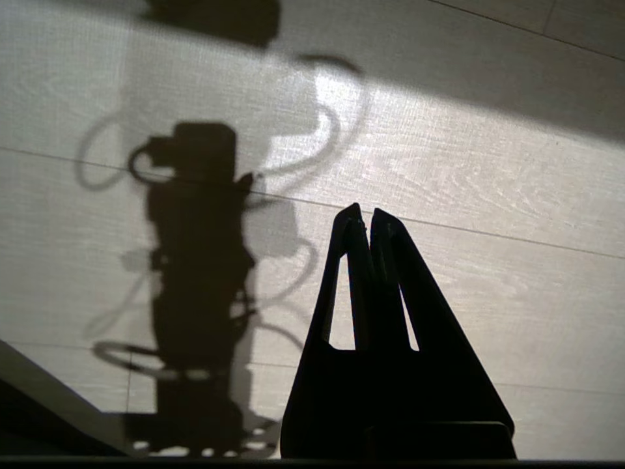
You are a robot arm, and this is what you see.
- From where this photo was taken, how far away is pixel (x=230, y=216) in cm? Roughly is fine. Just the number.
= 40
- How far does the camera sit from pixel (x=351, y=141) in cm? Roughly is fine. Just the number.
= 39
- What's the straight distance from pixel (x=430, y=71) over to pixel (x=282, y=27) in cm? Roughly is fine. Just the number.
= 13
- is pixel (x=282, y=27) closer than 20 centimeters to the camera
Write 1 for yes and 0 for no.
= 0
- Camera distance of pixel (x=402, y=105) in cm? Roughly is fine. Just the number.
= 38
